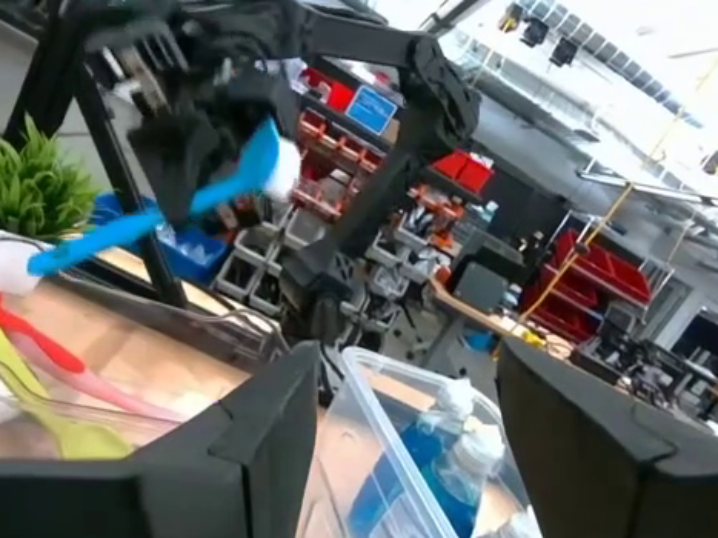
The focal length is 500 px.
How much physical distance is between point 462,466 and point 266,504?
345mm

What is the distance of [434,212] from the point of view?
214.4 cm

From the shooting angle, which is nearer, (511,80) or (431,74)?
(431,74)

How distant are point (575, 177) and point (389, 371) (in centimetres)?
468.3

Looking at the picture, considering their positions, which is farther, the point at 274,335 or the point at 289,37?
the point at 274,335

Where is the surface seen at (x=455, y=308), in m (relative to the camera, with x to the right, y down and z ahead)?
(0.432, 0.175, 2.208)

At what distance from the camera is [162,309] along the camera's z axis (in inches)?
22.31

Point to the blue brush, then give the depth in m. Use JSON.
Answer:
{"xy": [146, 222], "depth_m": 0.329}

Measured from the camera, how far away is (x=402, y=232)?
211.5 centimetres

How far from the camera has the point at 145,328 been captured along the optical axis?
0.562 metres

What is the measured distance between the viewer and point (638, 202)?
4.591 m

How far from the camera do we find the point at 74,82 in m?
0.491

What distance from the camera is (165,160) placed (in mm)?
331

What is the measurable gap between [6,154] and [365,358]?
38.1cm

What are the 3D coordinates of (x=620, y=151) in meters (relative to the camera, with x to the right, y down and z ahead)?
(2.395, -1.077, 4.522)

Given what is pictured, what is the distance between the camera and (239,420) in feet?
0.220

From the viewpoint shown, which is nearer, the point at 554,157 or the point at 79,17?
the point at 79,17

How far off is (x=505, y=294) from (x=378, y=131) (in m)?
0.941
